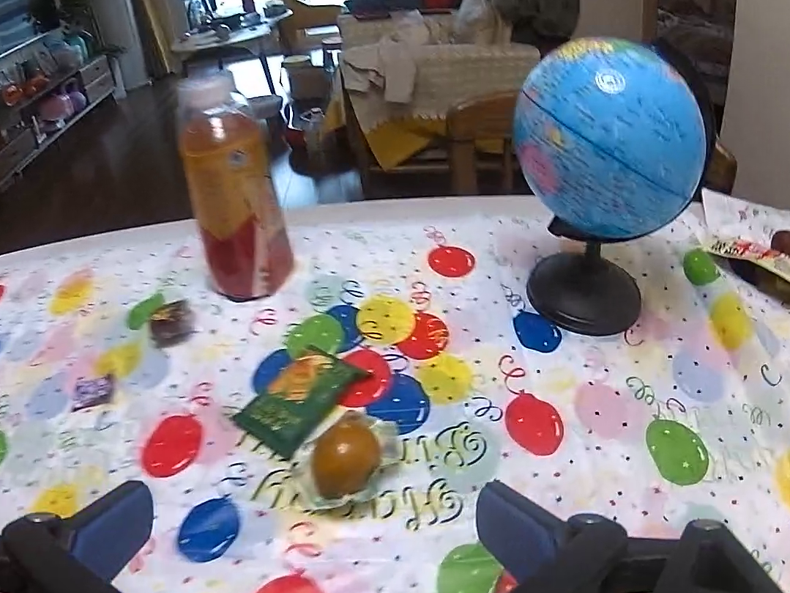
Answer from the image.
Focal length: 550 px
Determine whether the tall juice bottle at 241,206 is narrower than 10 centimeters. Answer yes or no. Yes
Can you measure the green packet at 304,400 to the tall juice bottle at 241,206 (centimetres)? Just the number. 16
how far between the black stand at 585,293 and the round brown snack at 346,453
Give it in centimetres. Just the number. 23
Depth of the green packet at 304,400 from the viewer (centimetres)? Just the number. 35
